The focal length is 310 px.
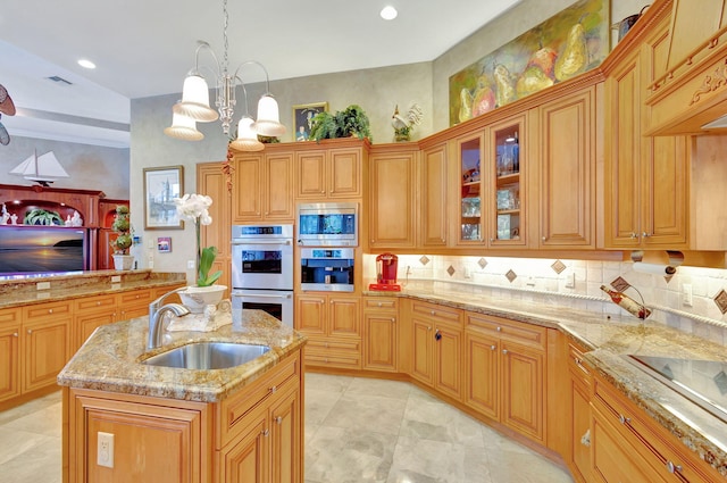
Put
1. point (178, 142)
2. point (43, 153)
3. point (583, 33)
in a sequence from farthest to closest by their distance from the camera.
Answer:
point (43, 153) > point (178, 142) > point (583, 33)

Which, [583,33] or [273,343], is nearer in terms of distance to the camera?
[273,343]

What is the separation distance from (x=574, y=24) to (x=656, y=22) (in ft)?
3.96

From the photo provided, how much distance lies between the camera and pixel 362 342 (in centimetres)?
341

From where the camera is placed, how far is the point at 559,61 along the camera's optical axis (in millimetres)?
2592

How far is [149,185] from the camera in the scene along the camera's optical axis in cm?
445

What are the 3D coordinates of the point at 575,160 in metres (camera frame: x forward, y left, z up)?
(2.21, -1.50, 0.57)

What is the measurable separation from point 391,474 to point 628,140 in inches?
96.8

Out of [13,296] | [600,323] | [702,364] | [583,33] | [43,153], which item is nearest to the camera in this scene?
[702,364]

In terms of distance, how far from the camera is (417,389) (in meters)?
3.15

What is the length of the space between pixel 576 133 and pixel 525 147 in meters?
0.36

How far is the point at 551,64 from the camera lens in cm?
264

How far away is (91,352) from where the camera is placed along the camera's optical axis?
1371 millimetres

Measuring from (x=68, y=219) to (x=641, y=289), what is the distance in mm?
9191

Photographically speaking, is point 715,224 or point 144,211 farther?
point 144,211

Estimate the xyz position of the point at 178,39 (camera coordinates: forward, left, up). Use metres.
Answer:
(3.32, 1.96, 2.15)

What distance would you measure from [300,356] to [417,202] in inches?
88.3

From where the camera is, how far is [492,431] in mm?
2414

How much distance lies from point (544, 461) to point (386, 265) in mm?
2060

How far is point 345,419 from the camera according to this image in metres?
2.58

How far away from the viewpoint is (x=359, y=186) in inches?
136

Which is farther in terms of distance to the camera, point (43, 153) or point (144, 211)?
point (43, 153)

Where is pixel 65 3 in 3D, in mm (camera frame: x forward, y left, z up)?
(2811, 2679, 2133)
